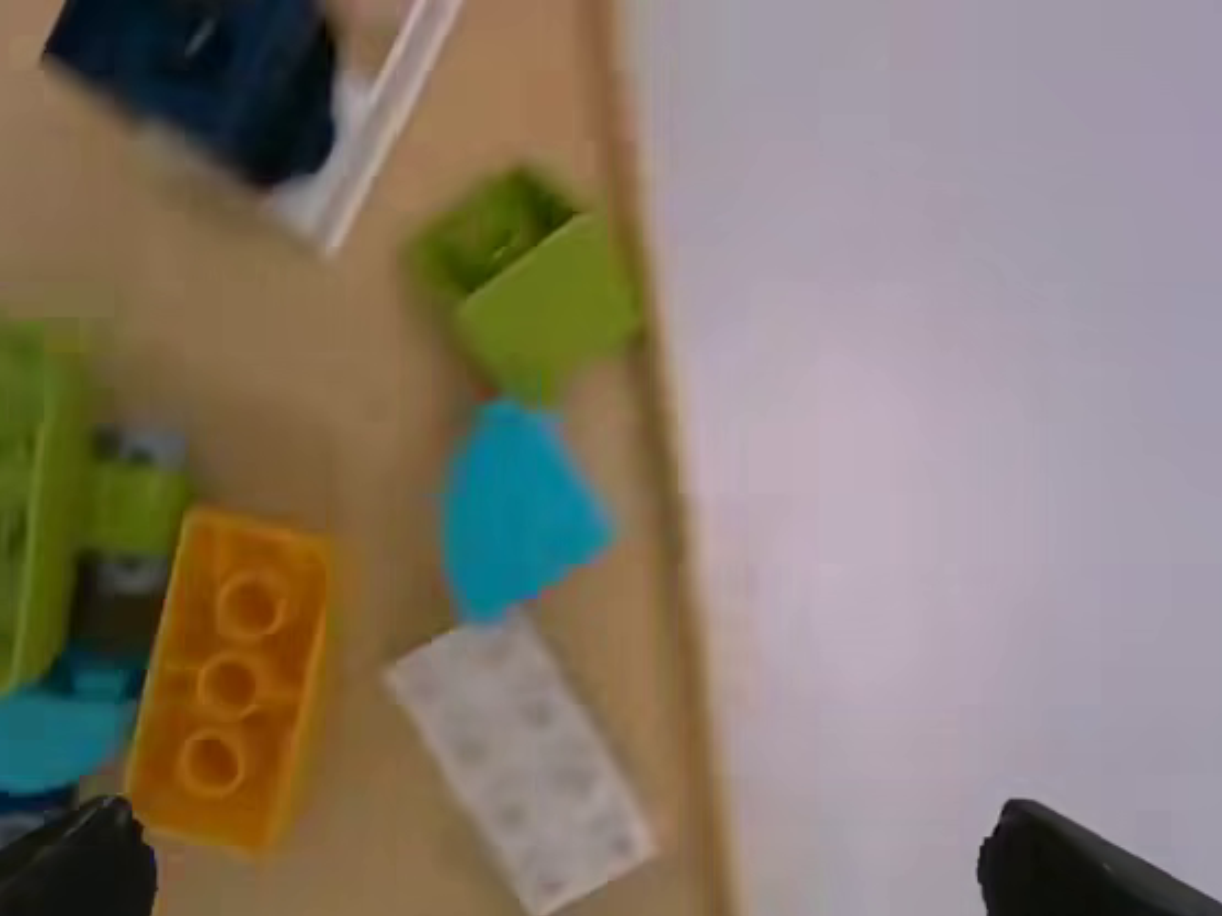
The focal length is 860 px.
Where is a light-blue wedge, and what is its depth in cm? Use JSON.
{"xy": [520, 507], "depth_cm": 16.2}
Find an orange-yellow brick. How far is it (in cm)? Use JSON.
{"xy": [232, 681], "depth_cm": 16.8}
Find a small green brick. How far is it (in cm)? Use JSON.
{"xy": [549, 309], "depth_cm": 16.5}
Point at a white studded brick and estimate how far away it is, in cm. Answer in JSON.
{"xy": [520, 760], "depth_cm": 18.8}
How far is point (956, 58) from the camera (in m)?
0.187
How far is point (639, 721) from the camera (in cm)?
19.3
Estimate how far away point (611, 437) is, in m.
0.190
